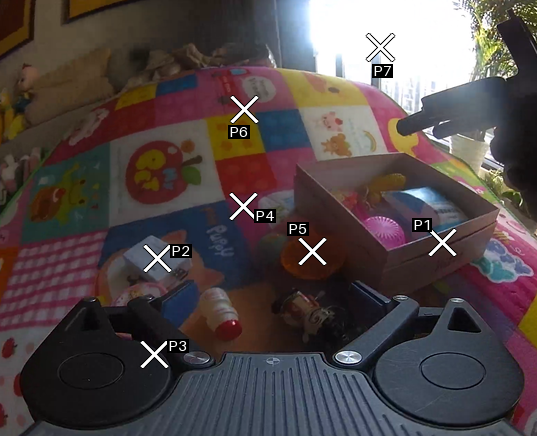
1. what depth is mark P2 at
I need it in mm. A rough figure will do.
approximately 263 millimeters
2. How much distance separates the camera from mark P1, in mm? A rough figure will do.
approximately 192 millimeters
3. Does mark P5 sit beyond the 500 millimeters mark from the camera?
no
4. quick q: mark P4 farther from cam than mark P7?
no
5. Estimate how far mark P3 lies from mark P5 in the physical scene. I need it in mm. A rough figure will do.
approximately 202 millimeters
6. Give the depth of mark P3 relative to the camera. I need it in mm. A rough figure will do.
approximately 59 millimeters
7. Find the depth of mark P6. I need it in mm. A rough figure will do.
approximately 502 millimeters
